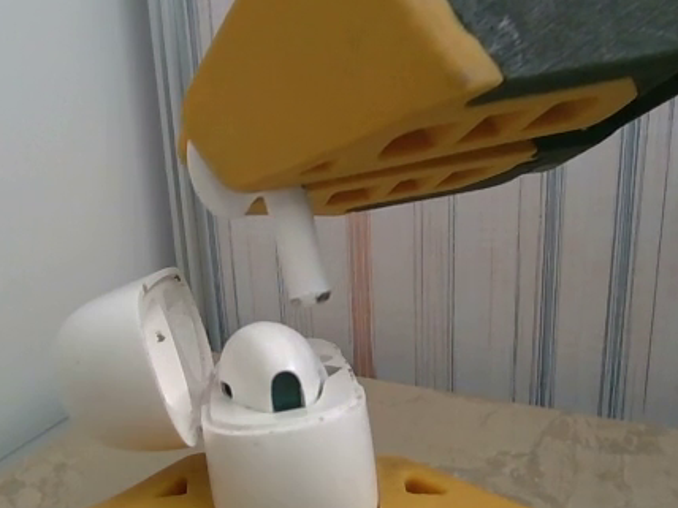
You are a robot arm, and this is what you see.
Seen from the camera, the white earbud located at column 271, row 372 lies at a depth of 2.8 inches.
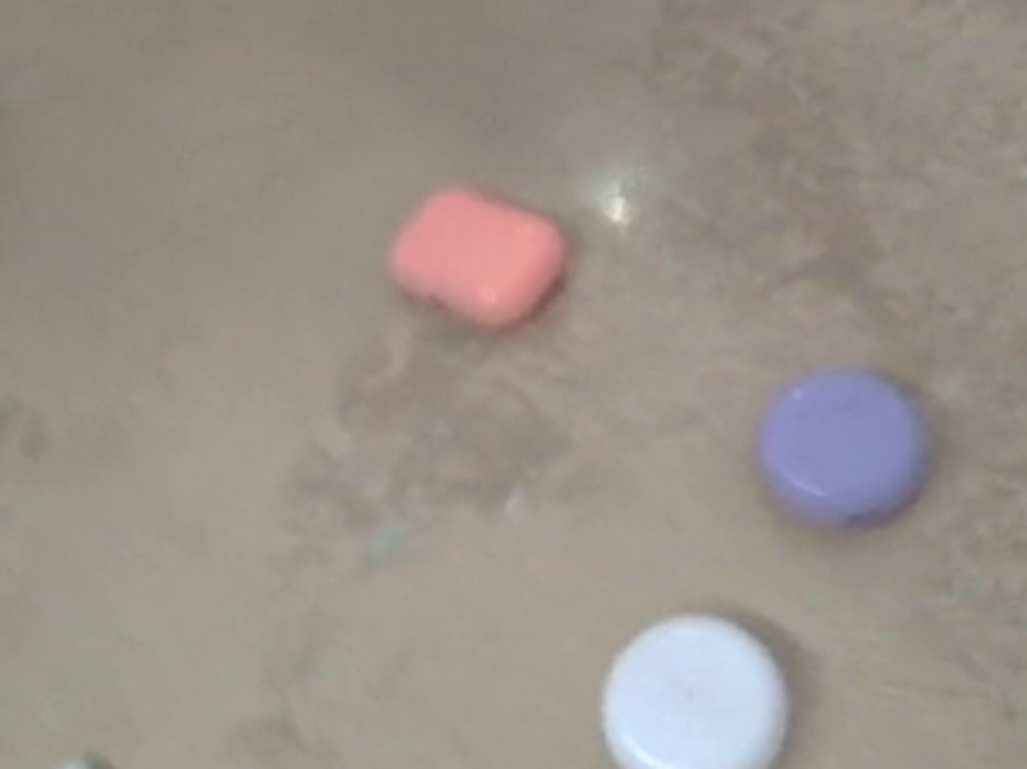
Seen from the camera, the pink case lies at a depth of 18.1 inches.
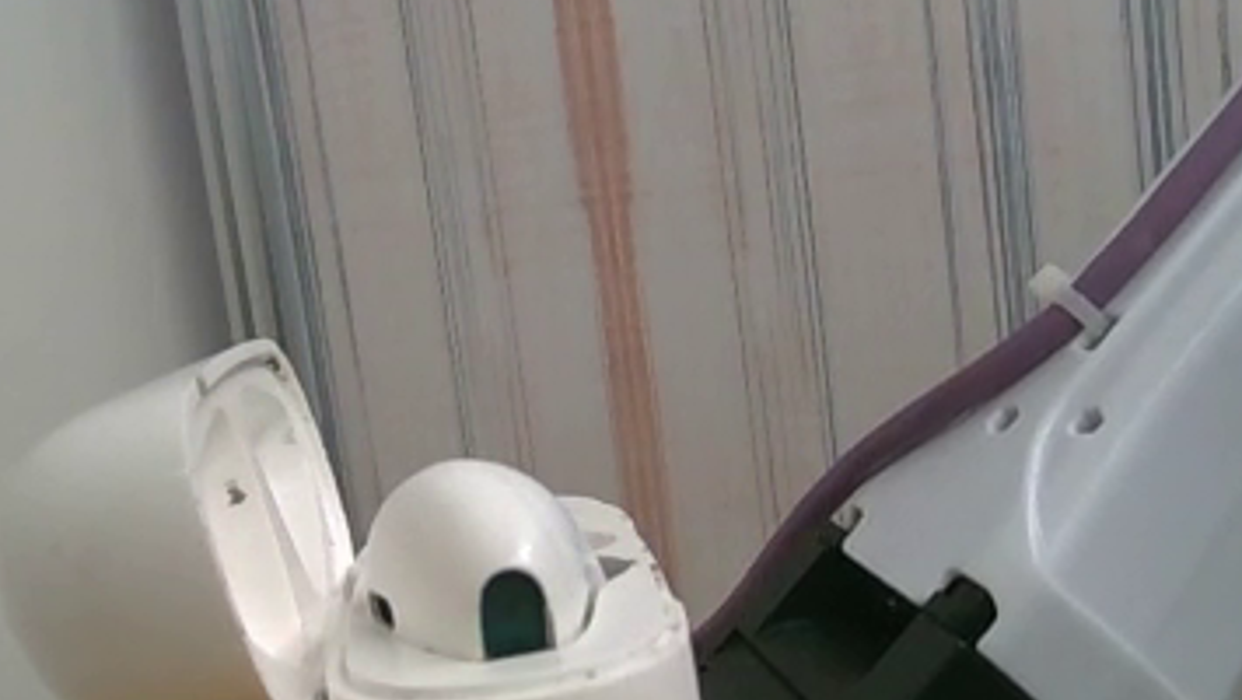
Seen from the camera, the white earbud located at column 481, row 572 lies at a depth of 2.8 inches.
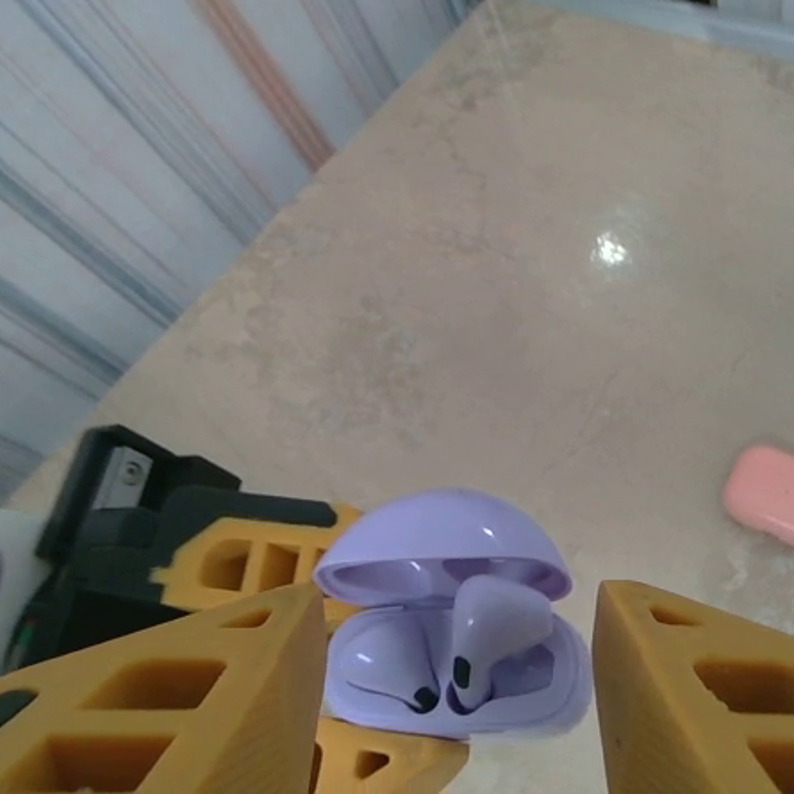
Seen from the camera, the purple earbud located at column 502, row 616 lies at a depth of 4.6 inches.
